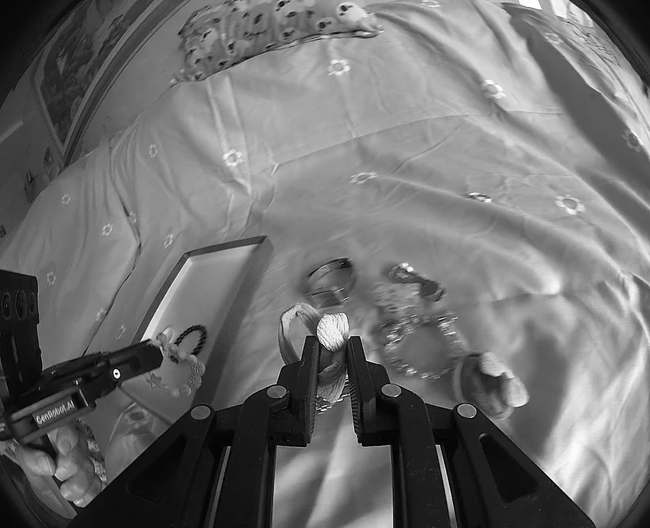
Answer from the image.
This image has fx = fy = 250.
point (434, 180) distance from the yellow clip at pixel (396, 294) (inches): 9
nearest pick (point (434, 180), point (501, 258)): point (501, 258)
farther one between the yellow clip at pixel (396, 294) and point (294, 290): point (294, 290)
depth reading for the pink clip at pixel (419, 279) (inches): 9
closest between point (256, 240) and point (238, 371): point (238, 371)
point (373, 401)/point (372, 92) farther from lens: point (372, 92)
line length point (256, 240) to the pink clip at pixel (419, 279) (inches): 10
